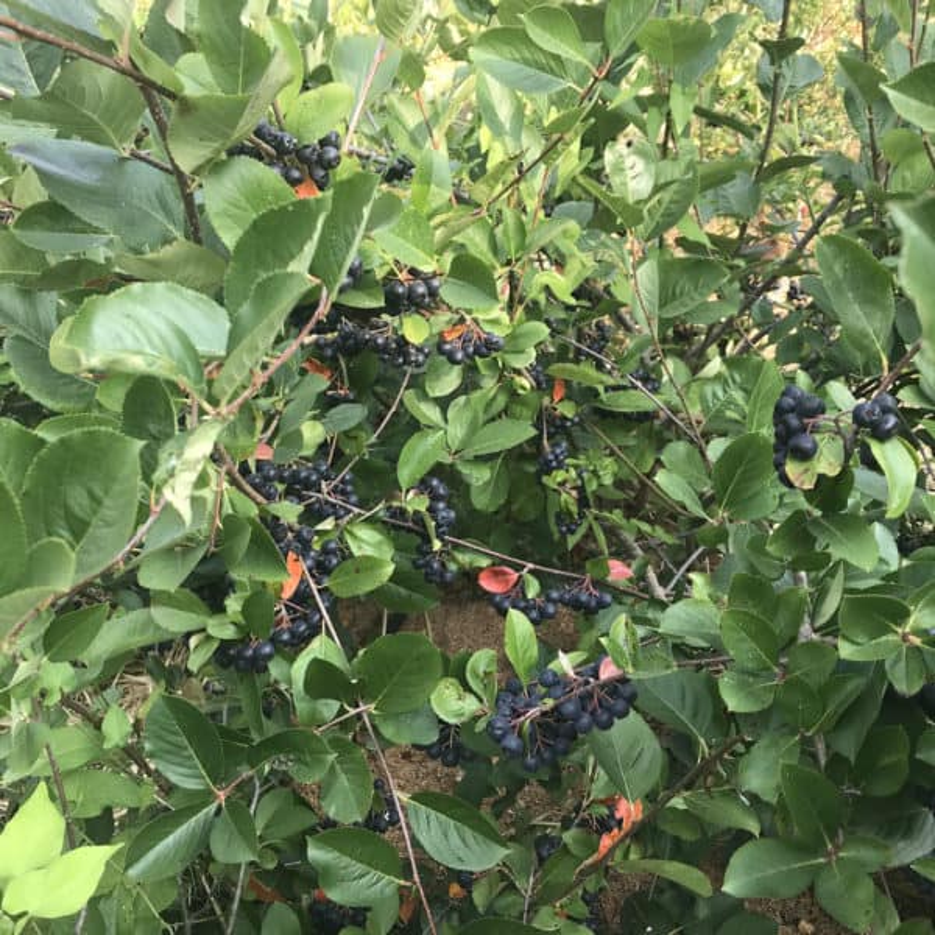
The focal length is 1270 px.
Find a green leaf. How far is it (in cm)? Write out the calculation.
Location: (142, 334)
Opposite edges: (52, 340), (226, 328)
Size in the image = sqrt((226 - 52)**2 + (340 - 328)**2) = 174 px
True size ~ 6.3 cm
Depth = focal length * true size / size in the image = 1270 * 6.3 / 174 = 46.0 cm
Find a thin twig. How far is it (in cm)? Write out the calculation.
Location: (663, 803)
Opposite edges: (575, 878), (740, 736)
Size in the image = sqrt((740 - 575)**2 + (878 - 736)**2) = 218 px
True size ~ 11.3 cm
Depth = focal length * true size / size in the image = 1270 * 11.3 / 218 = 65.8 cm
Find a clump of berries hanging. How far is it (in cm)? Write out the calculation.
Location: (557, 712)
Opposite edges: (491, 739), (630, 681)
Size in the image = sqrt((630 - 491)**2 + (739 - 681)**2) = 151 px
True size ~ 7.6 cm
Depth = focal length * true size / size in the image = 1270 * 7.6 / 151 = 63.9 cm
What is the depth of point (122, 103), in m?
0.526
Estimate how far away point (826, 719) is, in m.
0.594
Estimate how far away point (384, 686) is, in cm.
62.6
